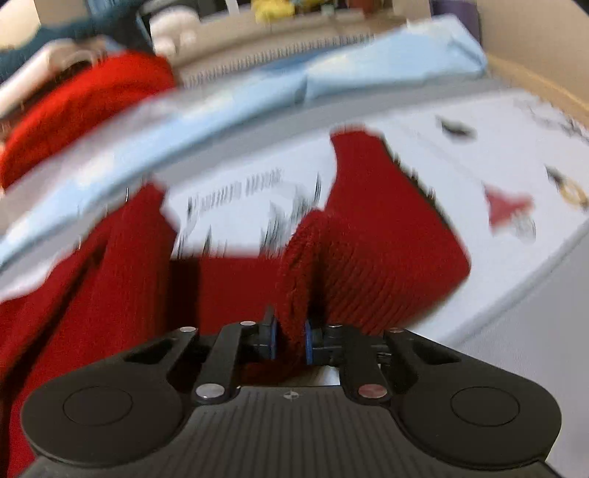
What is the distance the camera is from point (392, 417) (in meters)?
0.049

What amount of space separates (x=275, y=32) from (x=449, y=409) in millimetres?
1210

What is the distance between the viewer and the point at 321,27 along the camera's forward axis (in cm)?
87.4

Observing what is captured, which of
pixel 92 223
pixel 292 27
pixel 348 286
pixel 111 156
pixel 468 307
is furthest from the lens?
pixel 292 27

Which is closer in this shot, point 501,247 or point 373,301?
point 373,301

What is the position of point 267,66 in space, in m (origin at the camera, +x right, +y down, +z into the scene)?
(-0.068, -0.487, 0.625)

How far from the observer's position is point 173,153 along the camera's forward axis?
1.484 ft

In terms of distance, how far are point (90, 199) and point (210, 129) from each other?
0.914 feet

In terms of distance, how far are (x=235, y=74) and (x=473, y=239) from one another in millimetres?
618

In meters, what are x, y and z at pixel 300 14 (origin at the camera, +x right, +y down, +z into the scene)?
(0.033, -0.943, 0.817)

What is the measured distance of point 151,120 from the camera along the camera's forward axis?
51.8cm

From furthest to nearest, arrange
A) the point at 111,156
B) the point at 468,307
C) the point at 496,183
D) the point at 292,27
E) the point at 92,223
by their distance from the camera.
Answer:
1. the point at 292,27
2. the point at 111,156
3. the point at 92,223
4. the point at 496,183
5. the point at 468,307

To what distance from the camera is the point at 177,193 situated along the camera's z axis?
373 millimetres

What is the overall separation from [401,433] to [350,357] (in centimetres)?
3.2

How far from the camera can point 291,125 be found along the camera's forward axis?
42.7cm

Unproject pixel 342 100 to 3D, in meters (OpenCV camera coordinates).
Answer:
(0.093, -0.273, 0.458)

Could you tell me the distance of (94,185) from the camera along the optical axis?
1.498 feet

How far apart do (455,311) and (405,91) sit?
46.0cm

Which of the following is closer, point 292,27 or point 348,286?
point 348,286

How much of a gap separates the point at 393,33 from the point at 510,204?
1.934ft

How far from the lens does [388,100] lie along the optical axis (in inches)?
17.12

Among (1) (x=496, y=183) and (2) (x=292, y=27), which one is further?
(2) (x=292, y=27)

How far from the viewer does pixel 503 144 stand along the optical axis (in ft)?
1.000
